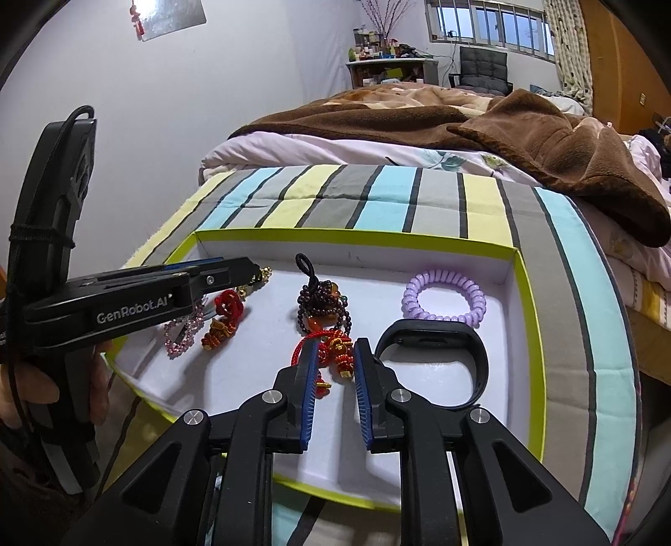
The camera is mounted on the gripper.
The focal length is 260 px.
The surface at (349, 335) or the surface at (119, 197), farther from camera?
The surface at (119, 197)

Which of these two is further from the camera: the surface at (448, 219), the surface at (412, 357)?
The surface at (448, 219)

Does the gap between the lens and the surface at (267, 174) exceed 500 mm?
Nope

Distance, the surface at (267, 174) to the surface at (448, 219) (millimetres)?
273 mm

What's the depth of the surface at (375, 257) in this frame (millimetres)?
180 mm

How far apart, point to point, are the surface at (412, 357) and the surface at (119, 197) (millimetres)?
1328 mm

